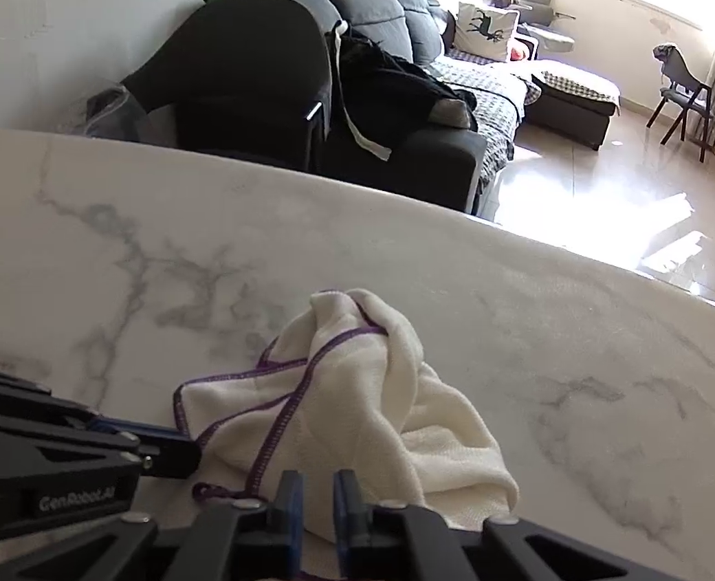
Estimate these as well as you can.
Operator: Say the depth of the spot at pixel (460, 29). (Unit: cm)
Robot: roughly 281cm
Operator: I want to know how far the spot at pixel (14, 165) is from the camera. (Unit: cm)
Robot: roughly 47cm
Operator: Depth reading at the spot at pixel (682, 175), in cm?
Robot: roughly 297cm
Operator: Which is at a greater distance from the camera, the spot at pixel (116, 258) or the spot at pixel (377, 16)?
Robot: the spot at pixel (377, 16)
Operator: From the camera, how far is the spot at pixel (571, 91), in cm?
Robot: roughly 276cm
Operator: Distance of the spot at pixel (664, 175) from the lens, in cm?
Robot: roughly 289cm
